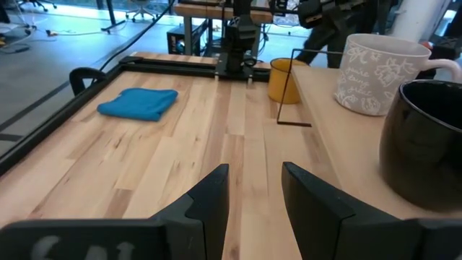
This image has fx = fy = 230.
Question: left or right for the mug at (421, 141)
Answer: Right.

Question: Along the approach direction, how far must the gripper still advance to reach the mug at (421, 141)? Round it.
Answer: About 0.08 metres.

